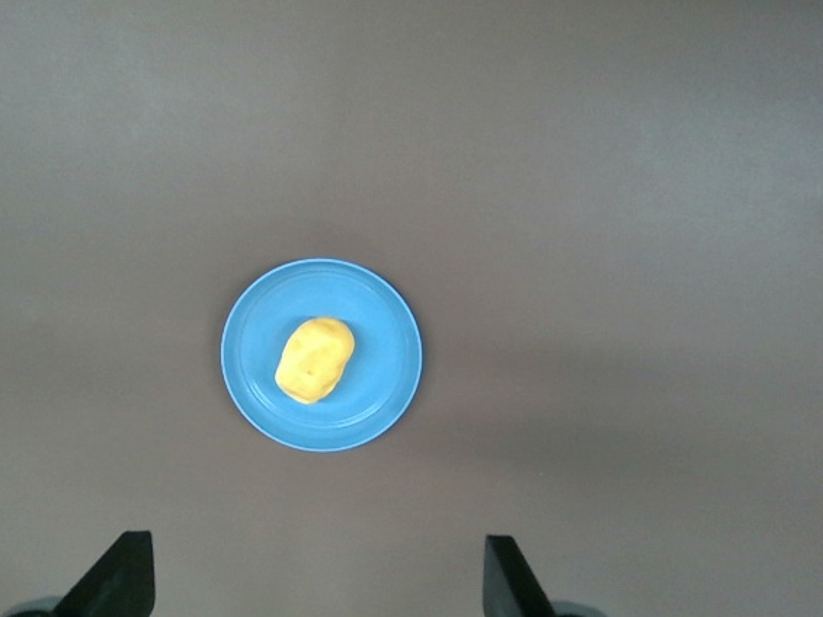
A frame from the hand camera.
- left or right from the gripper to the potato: left
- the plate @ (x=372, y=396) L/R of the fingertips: right
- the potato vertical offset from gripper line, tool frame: up 1.2 cm
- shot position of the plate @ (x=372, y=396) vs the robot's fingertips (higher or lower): higher
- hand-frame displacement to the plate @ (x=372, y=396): right 2.7 cm / down 4.6 cm / forward 41.8 cm
